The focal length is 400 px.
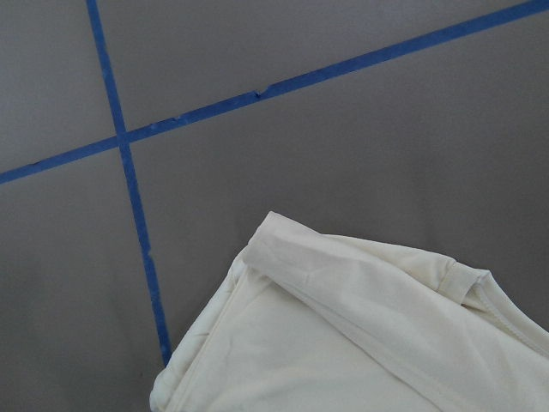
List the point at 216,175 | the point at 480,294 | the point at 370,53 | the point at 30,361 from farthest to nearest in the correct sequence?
1. the point at 30,361
2. the point at 216,175
3. the point at 370,53
4. the point at 480,294

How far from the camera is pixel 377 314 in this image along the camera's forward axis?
28.0cm

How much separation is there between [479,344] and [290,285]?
133mm

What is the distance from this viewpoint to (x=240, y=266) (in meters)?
0.307

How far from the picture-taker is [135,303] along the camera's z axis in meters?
0.344

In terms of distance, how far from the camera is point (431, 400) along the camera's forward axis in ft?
0.907

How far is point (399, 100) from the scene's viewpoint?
0.971 feet

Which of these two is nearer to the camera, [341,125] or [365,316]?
[365,316]

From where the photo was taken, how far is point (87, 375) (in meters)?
0.354

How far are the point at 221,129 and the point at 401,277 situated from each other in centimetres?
18.1

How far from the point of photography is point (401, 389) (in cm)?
28.5

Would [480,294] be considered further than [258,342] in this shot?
No

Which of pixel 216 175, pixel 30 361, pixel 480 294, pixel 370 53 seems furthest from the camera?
pixel 30 361

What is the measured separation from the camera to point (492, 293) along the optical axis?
0.889ft

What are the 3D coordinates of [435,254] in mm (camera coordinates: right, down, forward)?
(112, 35, 279)

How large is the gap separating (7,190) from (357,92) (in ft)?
1.095

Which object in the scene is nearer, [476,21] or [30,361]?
[476,21]

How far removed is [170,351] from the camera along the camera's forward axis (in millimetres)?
337

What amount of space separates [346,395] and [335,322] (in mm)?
54

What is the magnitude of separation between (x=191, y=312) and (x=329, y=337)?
11.8cm

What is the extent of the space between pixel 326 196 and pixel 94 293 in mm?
222

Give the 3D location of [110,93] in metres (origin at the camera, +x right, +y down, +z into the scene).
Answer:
(-0.147, -0.099, 0.352)

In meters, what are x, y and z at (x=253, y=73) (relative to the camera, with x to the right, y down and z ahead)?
(-0.018, -0.106, 0.320)
